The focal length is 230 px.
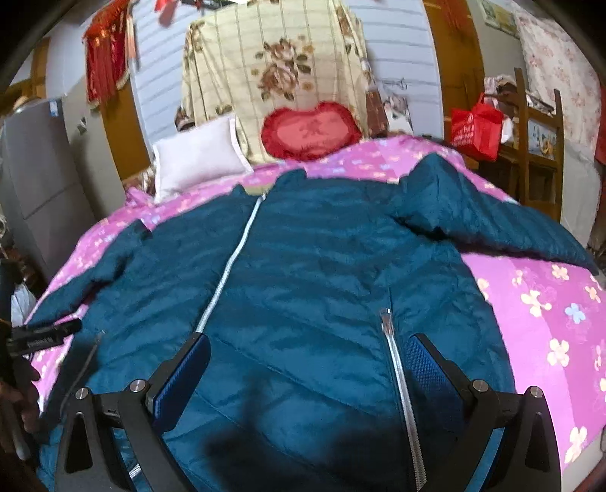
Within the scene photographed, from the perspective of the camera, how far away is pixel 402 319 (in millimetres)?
183

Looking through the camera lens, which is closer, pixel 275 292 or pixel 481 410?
pixel 481 410

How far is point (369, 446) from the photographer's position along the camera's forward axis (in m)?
0.109

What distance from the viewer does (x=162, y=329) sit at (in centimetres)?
20.8

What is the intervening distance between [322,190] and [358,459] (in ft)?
1.359

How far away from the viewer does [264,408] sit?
13.8 centimetres

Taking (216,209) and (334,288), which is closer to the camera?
(334,288)

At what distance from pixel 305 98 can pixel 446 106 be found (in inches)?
30.99

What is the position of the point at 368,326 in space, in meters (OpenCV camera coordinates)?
(0.053, 0.048, 0.186)

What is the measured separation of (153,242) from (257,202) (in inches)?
8.88

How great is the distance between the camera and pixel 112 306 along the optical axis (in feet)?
0.895

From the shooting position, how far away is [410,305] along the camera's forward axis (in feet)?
0.622

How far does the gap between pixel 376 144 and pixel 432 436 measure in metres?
1.008

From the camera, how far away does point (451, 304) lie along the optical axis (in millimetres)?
176

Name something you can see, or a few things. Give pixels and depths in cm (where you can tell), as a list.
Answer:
- grey cabinet [41,181]
- red bag [474,129]: 73.0 cm
- jacket [303,284]: 23.4 cm
- wooden chair [538,143]

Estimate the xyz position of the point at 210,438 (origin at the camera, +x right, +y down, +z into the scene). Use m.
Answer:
(-0.064, 0.116, 0.119)

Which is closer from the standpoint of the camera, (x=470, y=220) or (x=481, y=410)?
(x=481, y=410)

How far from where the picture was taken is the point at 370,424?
0.400 feet
